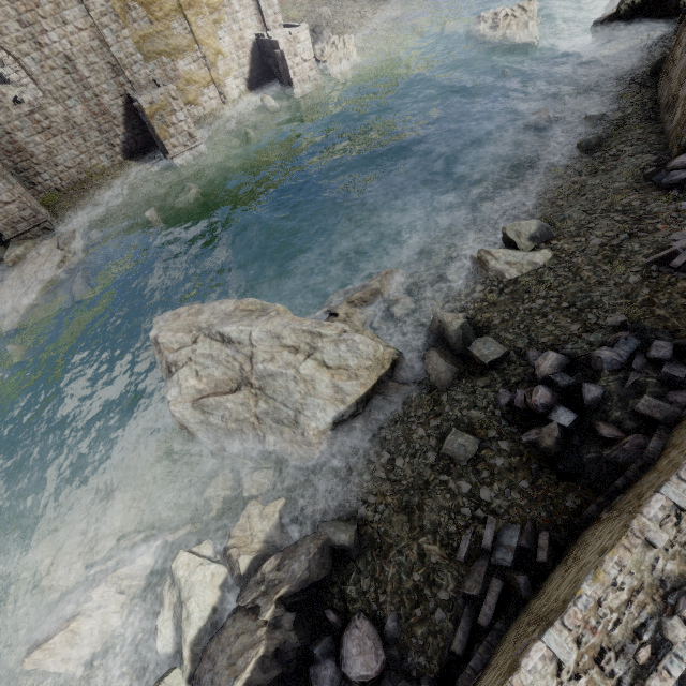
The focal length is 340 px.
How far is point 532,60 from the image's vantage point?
19.3 meters

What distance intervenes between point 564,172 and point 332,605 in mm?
14802

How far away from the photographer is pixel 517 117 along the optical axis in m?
16.3

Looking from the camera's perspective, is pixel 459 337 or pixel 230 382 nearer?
pixel 459 337

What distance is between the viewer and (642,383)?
6180 mm

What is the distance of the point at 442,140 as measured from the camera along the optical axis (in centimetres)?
1778

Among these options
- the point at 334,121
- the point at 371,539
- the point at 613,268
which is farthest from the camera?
the point at 334,121

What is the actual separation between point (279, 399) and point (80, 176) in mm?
22395

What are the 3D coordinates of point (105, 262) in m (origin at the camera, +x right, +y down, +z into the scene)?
(-12.58, -4.29, 18.17)

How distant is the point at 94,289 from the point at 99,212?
5851 mm

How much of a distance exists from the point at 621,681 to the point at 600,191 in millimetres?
11996

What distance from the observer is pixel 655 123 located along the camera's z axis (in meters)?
11.7

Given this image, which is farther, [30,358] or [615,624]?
[30,358]

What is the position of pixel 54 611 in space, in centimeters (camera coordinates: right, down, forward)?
(-736, 684, 874)

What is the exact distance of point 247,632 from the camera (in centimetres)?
618

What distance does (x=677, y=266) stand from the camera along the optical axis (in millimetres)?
7383

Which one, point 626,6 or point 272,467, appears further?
point 626,6

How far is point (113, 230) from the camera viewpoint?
19281 mm

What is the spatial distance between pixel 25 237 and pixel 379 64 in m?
24.4

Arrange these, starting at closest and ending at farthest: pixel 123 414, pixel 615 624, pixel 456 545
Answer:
1. pixel 615 624
2. pixel 456 545
3. pixel 123 414

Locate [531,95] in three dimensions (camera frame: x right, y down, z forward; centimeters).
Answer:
(934, -1227, 1703)

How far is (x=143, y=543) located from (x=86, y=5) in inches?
997

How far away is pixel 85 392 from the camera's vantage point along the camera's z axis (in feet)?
46.5
